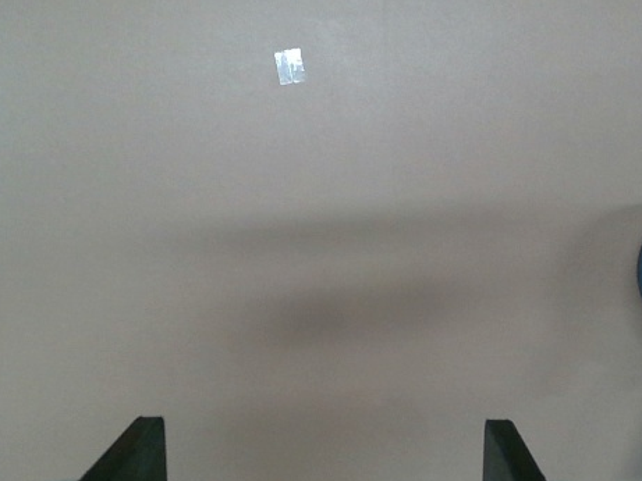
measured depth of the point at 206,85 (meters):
0.51
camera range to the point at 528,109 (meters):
0.50
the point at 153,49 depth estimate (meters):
0.50
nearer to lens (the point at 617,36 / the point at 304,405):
point at 617,36
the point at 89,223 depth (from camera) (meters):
0.54
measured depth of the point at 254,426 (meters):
0.58
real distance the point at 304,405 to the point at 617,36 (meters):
0.48
